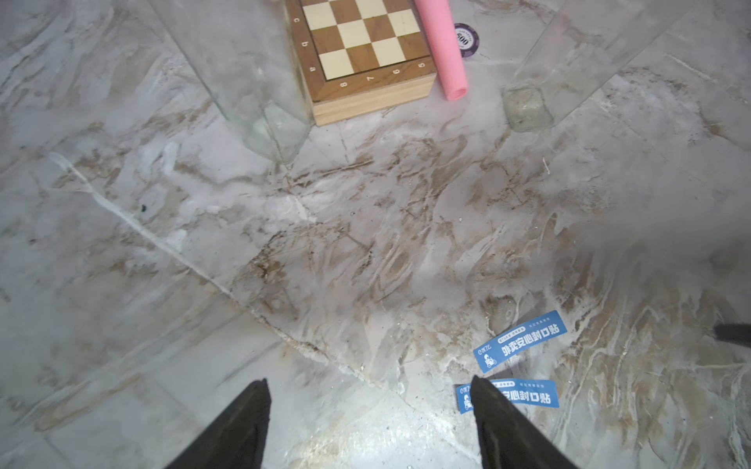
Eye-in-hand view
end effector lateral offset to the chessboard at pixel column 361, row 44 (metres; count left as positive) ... 0.009
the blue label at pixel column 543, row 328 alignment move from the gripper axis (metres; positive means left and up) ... [-0.150, -0.076]
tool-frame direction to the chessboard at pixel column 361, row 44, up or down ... up
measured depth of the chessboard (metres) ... 0.242
